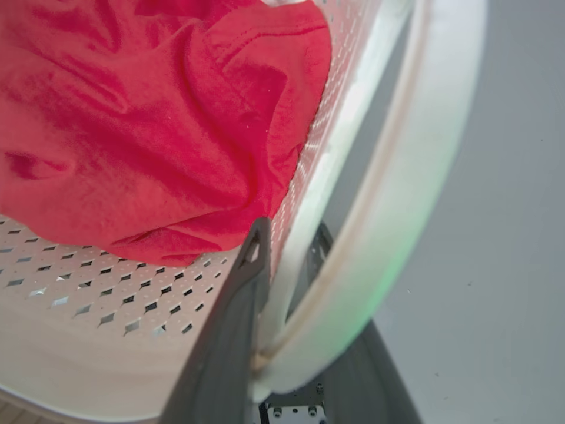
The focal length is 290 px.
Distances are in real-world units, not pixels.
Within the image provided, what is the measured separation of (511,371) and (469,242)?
18.0 cm

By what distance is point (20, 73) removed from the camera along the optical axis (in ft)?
0.569

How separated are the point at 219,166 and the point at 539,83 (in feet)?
1.378

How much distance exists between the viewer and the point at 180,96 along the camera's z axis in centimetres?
17.6

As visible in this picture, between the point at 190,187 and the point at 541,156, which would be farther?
the point at 541,156

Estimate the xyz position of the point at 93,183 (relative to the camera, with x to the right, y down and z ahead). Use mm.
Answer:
(-116, -18, 175)

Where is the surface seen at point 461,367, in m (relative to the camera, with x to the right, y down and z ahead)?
(0.229, 0.200, 0.363)

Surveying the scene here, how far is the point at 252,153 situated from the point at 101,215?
0.336ft

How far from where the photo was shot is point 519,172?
359mm

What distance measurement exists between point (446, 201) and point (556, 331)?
0.754 feet

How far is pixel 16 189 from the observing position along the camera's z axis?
0.563 ft

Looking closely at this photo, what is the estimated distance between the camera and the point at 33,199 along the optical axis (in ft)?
0.565

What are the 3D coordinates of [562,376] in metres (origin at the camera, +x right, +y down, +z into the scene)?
(0.367, 0.216, 0.357)

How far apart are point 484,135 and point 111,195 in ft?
1.348

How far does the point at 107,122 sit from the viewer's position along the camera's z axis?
0.175m

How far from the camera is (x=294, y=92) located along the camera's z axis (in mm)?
174

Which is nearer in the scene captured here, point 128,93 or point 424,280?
point 128,93

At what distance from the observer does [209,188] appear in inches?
7.53

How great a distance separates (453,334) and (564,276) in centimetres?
16.4

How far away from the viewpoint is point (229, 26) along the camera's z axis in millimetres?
170

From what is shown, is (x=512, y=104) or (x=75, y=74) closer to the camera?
(x=75, y=74)
